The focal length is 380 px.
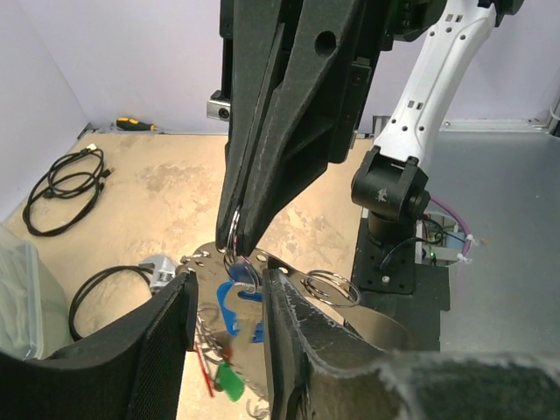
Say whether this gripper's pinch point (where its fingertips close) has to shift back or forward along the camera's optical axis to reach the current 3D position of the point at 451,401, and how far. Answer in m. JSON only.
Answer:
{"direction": "back", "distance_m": 0.114}

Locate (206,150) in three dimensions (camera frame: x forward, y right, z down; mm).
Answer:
(802, -158, -128)

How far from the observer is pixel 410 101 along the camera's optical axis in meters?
0.453

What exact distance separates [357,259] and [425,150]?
0.181 m

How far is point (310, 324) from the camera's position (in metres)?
0.093

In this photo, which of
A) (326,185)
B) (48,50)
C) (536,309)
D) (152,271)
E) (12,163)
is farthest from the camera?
(48,50)

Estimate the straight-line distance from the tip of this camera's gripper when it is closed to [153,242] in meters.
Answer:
0.533

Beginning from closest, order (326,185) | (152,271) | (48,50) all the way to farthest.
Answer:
(152,271) < (326,185) < (48,50)

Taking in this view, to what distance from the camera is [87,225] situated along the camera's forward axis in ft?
2.279

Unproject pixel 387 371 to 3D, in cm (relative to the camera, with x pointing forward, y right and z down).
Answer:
(3.5, 1.0, 1.5)

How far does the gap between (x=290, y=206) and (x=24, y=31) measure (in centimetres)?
70.8

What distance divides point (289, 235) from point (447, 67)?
0.316 metres

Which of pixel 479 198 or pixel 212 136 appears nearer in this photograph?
pixel 479 198

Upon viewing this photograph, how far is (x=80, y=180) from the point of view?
2.579ft

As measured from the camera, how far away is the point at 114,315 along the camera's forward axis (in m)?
0.551

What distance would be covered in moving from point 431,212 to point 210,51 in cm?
51.4

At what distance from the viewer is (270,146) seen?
0.441 ft

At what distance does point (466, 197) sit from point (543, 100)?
0.782 feet

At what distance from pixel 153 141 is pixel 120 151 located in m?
0.082

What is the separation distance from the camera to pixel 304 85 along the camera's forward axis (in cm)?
13.6

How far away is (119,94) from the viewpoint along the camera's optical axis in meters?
0.892

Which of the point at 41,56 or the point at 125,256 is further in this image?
the point at 41,56

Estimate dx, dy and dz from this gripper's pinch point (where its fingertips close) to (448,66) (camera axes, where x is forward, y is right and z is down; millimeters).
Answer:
(291, 207, -187)

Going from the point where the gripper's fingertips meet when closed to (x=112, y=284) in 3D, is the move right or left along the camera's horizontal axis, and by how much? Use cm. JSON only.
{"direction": "left", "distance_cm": 25.3}

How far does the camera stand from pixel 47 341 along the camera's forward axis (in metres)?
0.438

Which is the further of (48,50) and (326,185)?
(48,50)

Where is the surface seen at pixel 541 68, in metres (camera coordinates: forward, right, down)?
(0.633, 0.415, -0.226)
